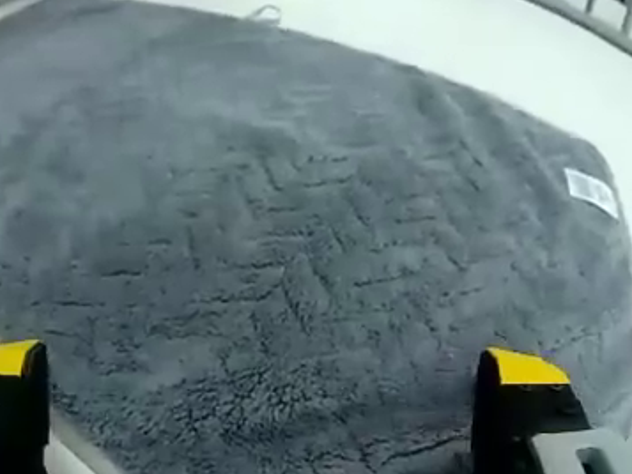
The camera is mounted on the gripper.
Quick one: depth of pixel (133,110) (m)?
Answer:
0.213
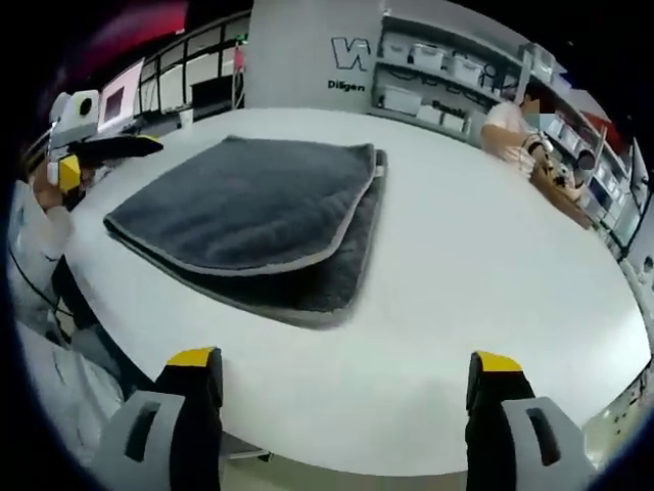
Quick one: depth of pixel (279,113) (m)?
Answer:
0.824
